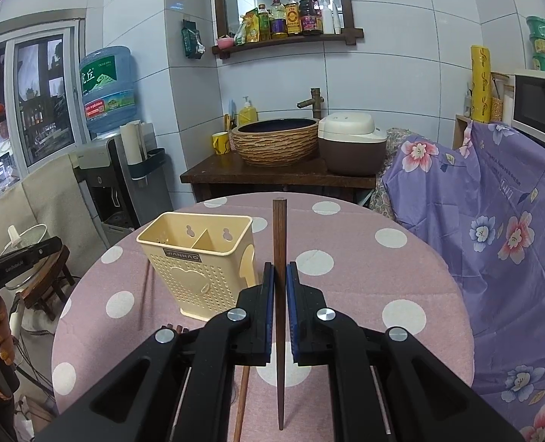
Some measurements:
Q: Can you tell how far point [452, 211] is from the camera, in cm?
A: roughly 58.2 centimeters
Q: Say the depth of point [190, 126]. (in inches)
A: roughly 38.7 inches
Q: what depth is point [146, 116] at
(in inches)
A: roughly 36.0 inches
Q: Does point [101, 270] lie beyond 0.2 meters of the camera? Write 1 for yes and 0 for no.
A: 1
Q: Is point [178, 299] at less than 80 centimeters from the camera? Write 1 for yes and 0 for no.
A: 1
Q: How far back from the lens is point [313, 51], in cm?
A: roughly 90.1 centimeters
